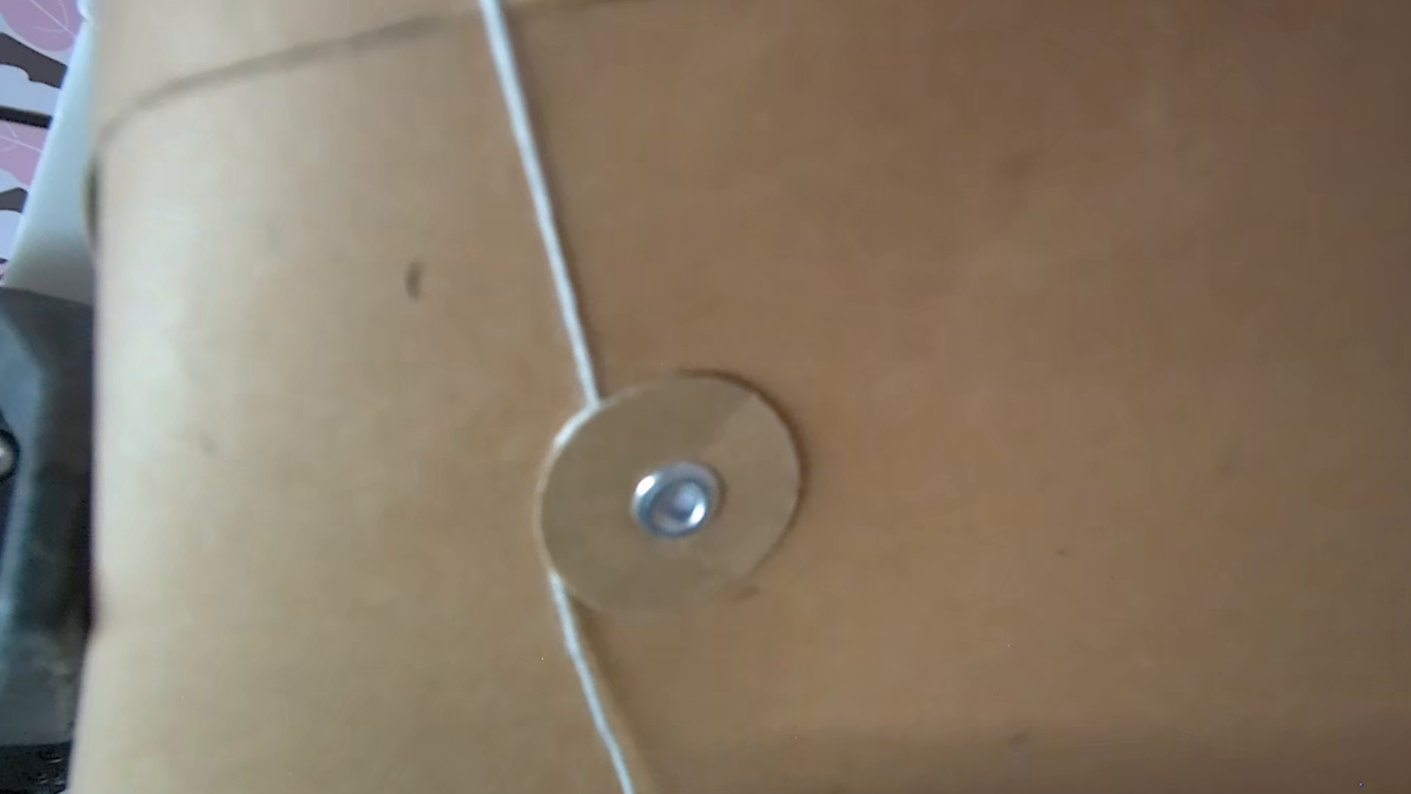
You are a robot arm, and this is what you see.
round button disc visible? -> Yes
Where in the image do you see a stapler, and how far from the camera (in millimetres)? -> No stapler in this image
